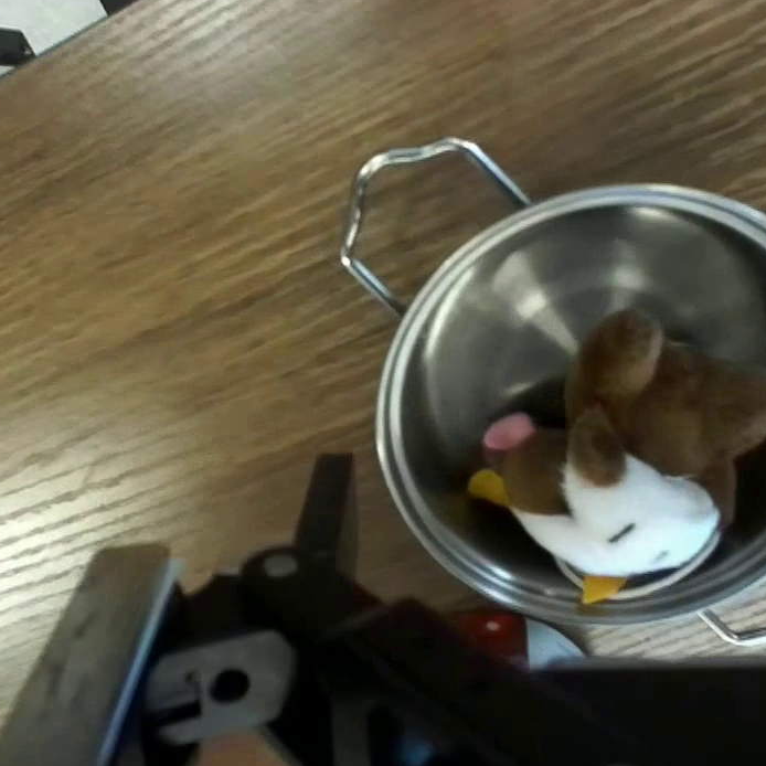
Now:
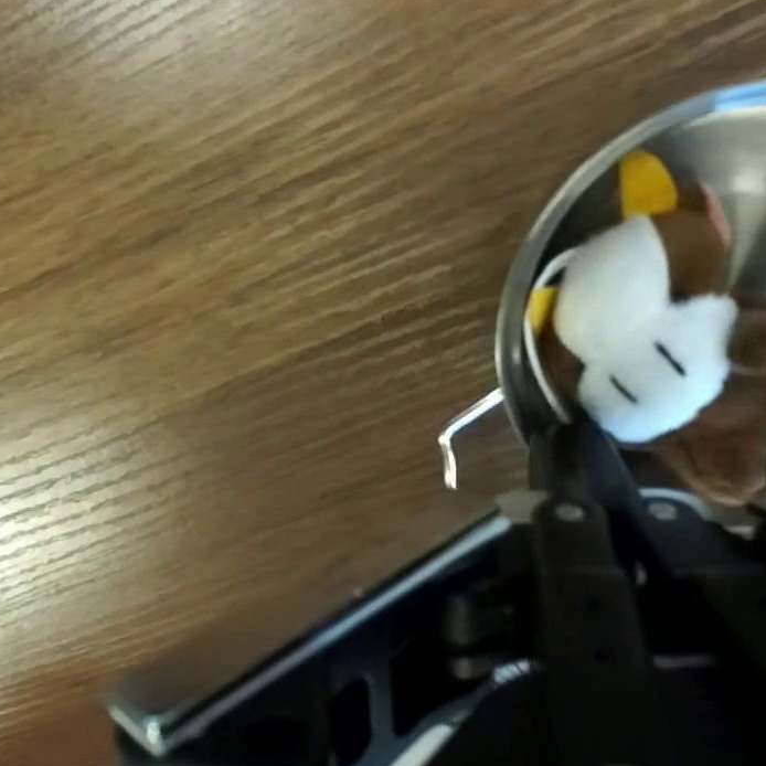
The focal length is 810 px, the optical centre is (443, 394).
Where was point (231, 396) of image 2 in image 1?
[315, 451]
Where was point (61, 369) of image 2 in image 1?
[153, 424]
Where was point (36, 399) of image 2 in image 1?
[129, 452]
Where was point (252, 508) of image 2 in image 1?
hidden
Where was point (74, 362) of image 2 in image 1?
[166, 418]
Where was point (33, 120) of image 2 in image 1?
[138, 193]
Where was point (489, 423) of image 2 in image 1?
hidden
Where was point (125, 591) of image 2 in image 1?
hidden
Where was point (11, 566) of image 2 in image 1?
hidden
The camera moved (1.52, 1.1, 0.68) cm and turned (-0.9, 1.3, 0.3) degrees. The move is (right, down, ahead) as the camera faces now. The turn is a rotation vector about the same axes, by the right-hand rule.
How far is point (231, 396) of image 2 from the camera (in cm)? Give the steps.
In image 1: (315, 451)
Lens distortion: small
Without the rotation = (315, 451) rotated by (0.9, -1.3, -0.3) degrees = (296, 439)
Disparity in x = 296 - 231 = 65 px
Pixels from centre = 296 - 443 = -147 px
Depth = (focal length × move right - pixels from centre × move ahead) / disparity = (810 × 1.52 - (-147) × 0.68) / 65 = (1231.2 - (-99.96)) / 65 = 1331.16 / 65 = 20.5 cm
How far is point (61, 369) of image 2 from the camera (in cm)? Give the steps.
In image 1: (153, 424)
Lens distortion: small
Without the rotation = (153, 424) rotated by (0.9, -1.3, -0.3) degrees = (132, 413)
Disparity in x = 132 - 61 = 71 px
Pixels from centre = 132 - 443 = -311 px
Depth = (focal length × move right - pixels from centre × move ahead) / disparity = (810 × 1.52 - (-311) × 0.68) / 71 = (1231.2 - (-211.48)) / 71 = 1442.68 / 71 = 20.3 cm
